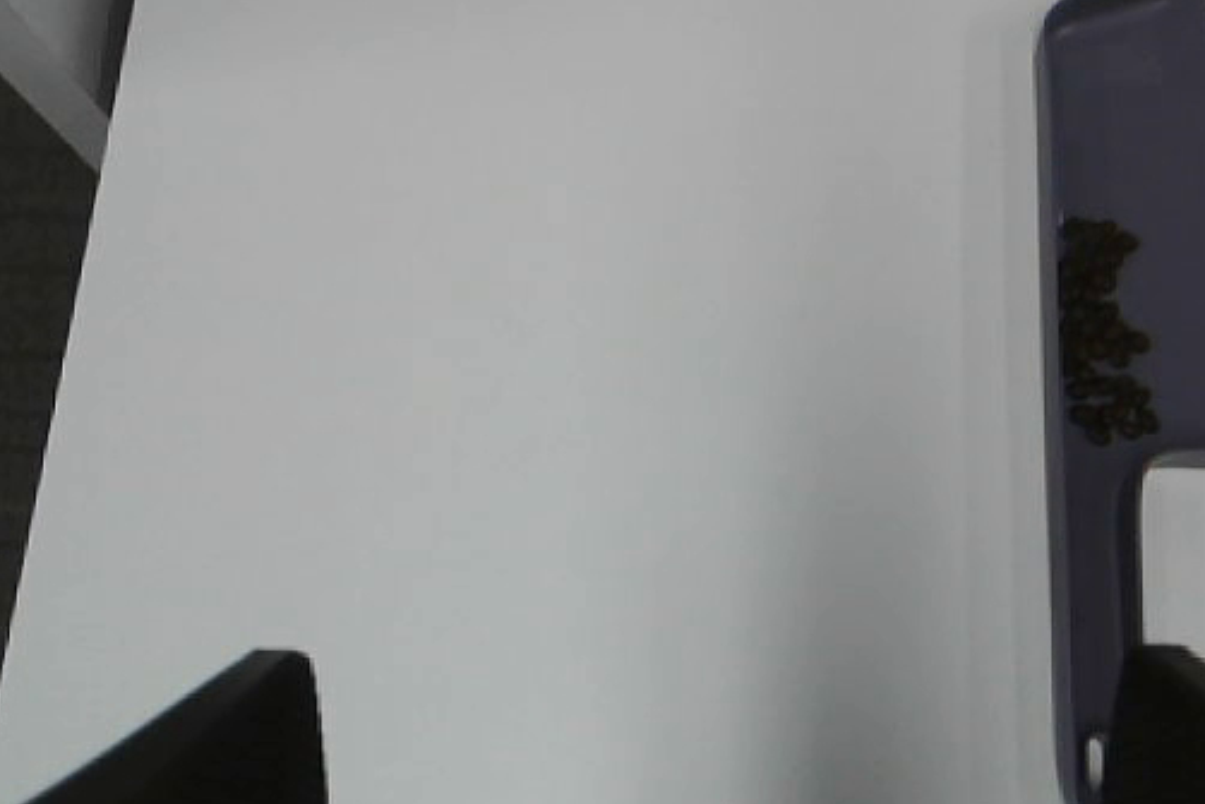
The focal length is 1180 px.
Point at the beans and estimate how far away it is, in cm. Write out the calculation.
Pixel: (1105, 330)
Edge pixels: (1093, 220), (1114, 442)
Apparent size = √((1114 - 1093)² + (442 - 220)²) = 223 px
Physical size ≈ 9.4 cm
Distance from the camera = focal length · physical size / apparent size = 1180 · 9.4 / 223 = 49.7 cm
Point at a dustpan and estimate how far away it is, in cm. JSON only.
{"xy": [1189, 186], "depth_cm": 49.4}
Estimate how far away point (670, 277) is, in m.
0.487
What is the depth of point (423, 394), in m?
0.475
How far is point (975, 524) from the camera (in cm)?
45.9
